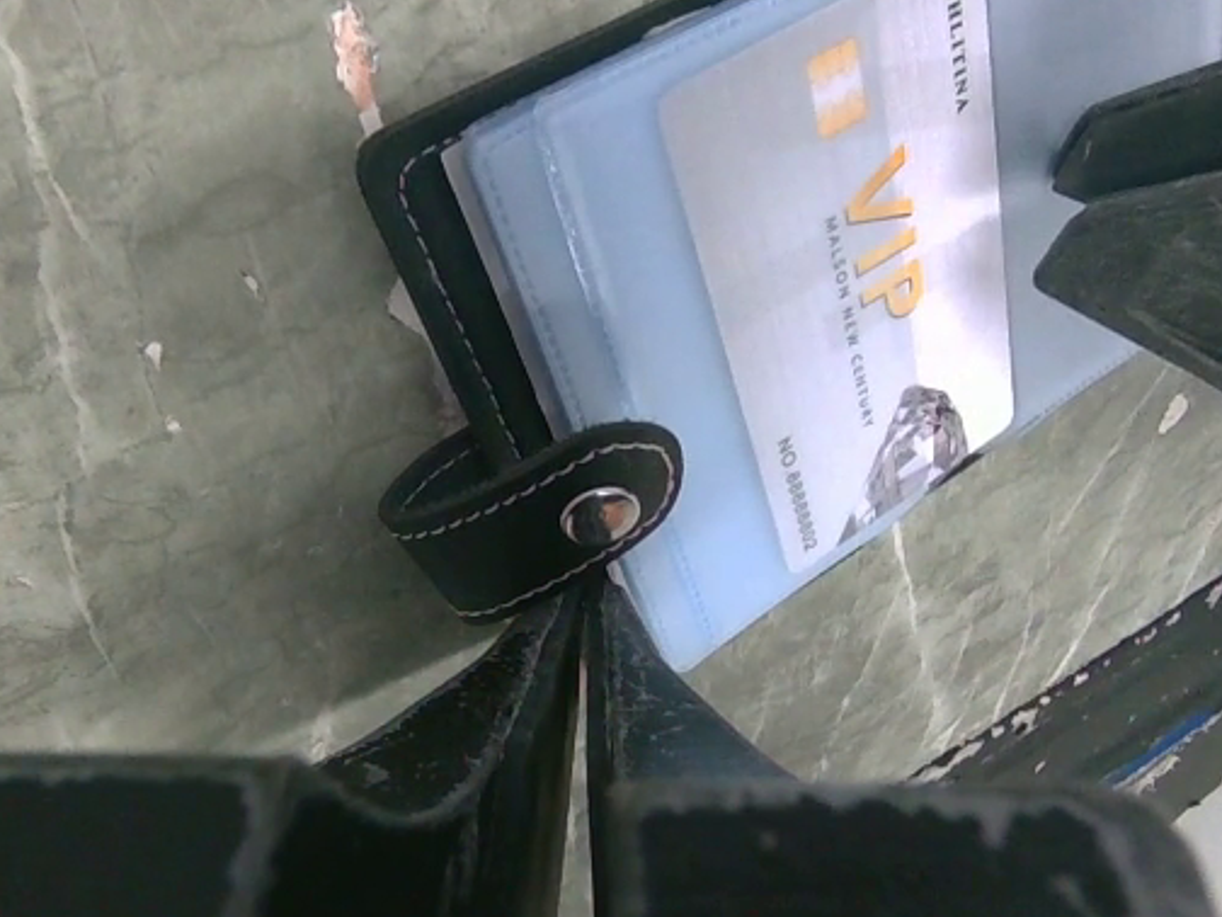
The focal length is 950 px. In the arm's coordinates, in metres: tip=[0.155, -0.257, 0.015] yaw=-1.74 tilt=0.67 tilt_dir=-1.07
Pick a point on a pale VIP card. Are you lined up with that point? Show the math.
Pale VIP card: at (835, 168)
Where the gripper would land, going straight down: (598, 579)
Error right in the image ≈ 0.034 m
Error up in the image ≈ 0.064 m
Image right, in the arm's axes = (cos(yaw), sin(yaw)) = (cos(-1.74), sin(-1.74)) = (-0.168, -0.986)
Image up, in the arm's axes = (-sin(yaw), cos(yaw)) = (0.986, -0.168)
Move = error right × image right + error up × image up = 0.034 × (-0.168, -0.986) + 0.064 × (0.986, -0.168) = (0.057, -0.044) m
New position = tip + move = (0.155, -0.257) + (0.057, -0.044) = (0.212, -0.301) m
Length of the move = √(0.057² + (-0.044)²) = 0.072 m
Lined up (within 0.02 m)? 0.072 ≥ 0.02, so no
